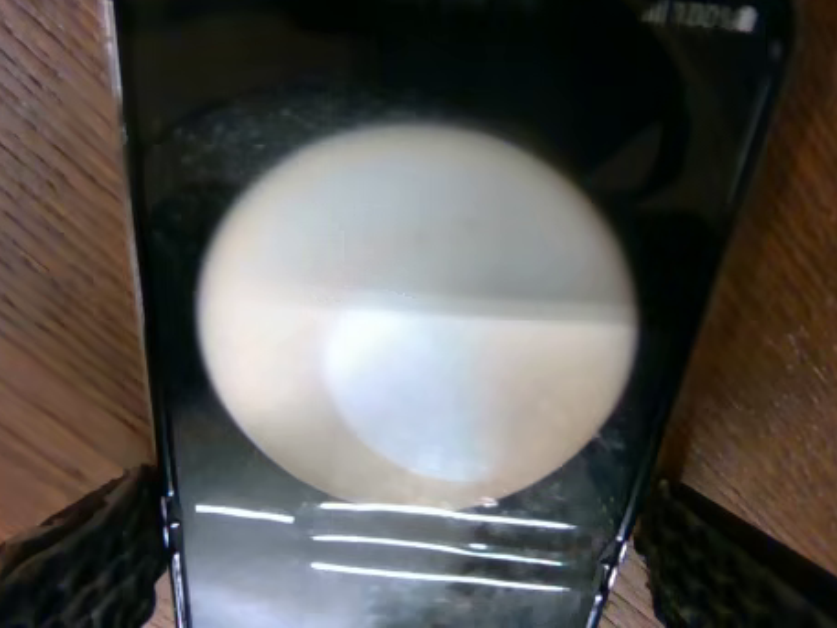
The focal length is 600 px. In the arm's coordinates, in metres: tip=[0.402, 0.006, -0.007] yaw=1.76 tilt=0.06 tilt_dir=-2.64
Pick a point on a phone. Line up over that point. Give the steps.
Phone: pixel (612, 66)
Where the gripper would land: (411, 509)
Offset right in the picture ≈ 0.022 m
Offset up in the picture ≈ 0.066 m
Picture right, in the arm's axes = (cos(yaw), sin(yaw)) = (cos(1.76), sin(1.76)) = (-0.188, 0.982)
Picture up, in the arm's axes = (-sin(yaw), cos(yaw)) = (-0.982, -0.188)
Move = offset right × picture right + offset up × picture up = 0.022 × (-0.188, 0.982) + 0.066 × (-0.982, -0.188) = (-0.069, 0.009) m
New position = tip + move = (0.402, 0.006) + (-0.069, 0.009) = (0.333, 0.015) m
Length of the move = √((-0.069)² + 0.009²) = 0.070 m
Lined up already (within 0.02 m)? 0.070 ≥ 0.02, so no
